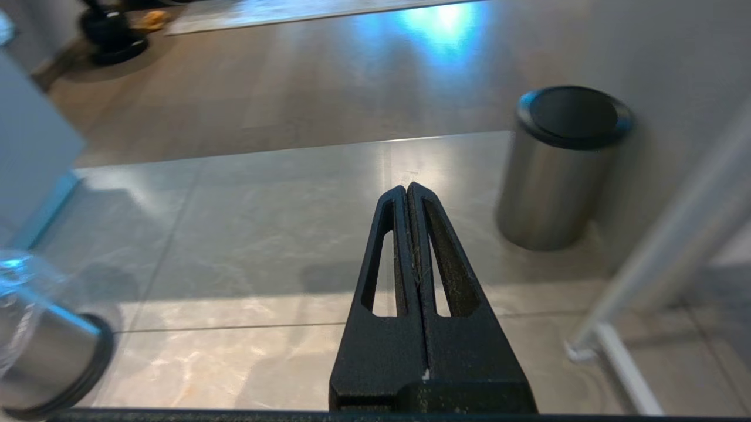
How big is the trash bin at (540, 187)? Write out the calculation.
Physical span ≈ 34.4 cm
Edges: (516, 243), (586, 88)
Span in pixels = √((586 − 516)² + (243 − 88)²) = 170 px
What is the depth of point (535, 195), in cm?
73.4
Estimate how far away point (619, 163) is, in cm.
73.7
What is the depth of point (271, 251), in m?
0.908
